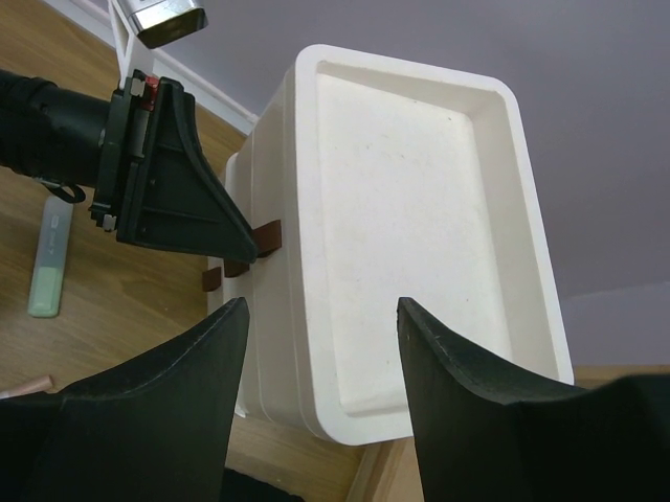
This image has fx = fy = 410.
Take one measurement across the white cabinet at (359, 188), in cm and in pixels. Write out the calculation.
True span ≈ 27.6 cm
Edge pixels: (330, 46), (410, 435)
Span in pixels = √((410 - 330)² + (435 - 46)²) = 397 px
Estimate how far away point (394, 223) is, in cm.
30.4
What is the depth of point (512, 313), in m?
0.323
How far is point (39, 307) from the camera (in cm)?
37.2
